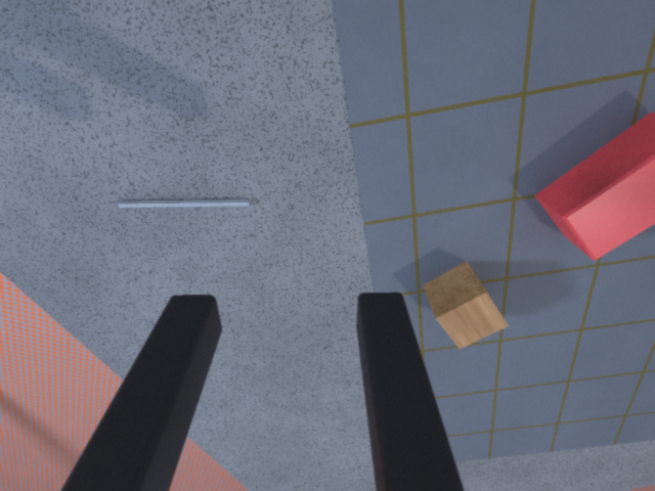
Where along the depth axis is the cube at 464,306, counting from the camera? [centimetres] 19.8 cm
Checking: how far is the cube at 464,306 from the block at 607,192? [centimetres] 8.6 cm
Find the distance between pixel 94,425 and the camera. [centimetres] 147.9 cm
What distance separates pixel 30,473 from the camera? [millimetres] 1658 mm
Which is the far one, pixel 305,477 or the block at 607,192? pixel 305,477
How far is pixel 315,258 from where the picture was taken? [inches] 8.6 in
